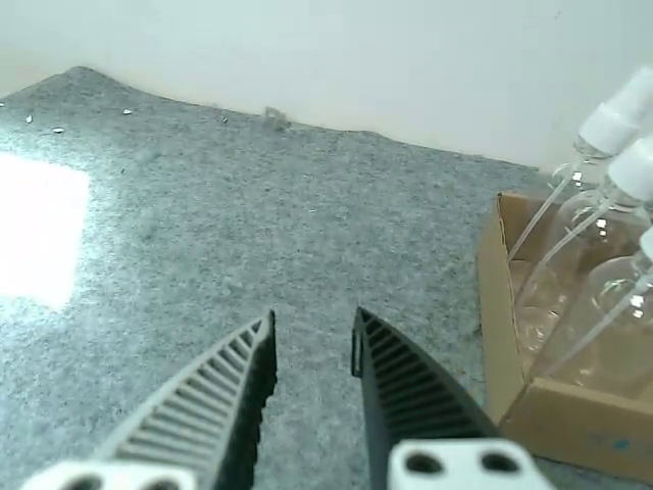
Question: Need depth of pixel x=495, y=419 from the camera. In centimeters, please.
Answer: approximately 22.7 cm

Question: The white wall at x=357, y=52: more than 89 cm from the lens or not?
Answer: no

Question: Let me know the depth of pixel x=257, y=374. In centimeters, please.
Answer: approximately 10.8 cm

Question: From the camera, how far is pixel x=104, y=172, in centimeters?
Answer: approximately 42.3 cm

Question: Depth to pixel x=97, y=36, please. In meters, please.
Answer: approximately 0.555 m

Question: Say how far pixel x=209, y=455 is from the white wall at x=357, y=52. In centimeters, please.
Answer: approximately 45.2 cm

